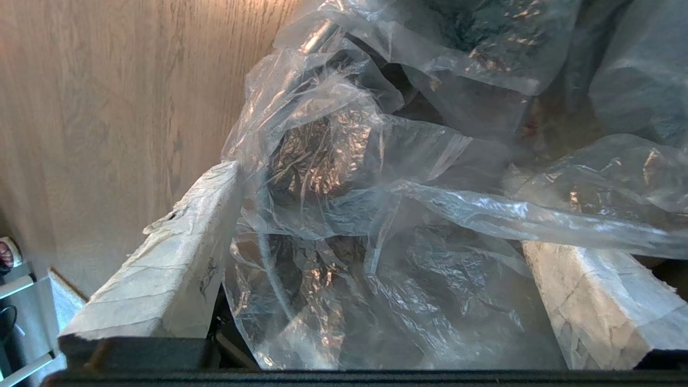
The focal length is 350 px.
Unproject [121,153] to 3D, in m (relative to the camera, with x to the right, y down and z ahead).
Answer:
(-0.474, -0.084, 0.723)

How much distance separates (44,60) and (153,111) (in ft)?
1.184

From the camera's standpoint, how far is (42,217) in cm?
101.8

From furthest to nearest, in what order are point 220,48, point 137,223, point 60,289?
point 60,289, point 137,223, point 220,48

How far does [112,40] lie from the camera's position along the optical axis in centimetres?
63.5

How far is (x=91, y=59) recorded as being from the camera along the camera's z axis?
679 millimetres

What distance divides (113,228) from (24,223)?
0.539m

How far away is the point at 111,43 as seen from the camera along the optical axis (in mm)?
638

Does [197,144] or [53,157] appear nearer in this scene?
[197,144]

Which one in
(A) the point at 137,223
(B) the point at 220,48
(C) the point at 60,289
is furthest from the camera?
(C) the point at 60,289

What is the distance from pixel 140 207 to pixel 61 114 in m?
0.303

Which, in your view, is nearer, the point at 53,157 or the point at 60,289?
the point at 53,157

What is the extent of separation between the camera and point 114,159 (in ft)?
2.443

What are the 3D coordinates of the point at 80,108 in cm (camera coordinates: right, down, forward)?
(-58.2, -18.6, 74.8)

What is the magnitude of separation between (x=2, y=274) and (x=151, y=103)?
1.115m

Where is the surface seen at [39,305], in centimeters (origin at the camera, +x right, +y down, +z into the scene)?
(-117.1, 42.5, 130.4)

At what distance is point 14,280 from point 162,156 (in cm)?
107.0

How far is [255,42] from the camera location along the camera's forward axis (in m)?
0.497

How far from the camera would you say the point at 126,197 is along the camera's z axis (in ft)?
2.505

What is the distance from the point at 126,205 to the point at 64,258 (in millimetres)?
472

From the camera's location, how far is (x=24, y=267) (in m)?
1.219

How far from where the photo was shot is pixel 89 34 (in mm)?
661

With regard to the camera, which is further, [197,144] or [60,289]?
[60,289]
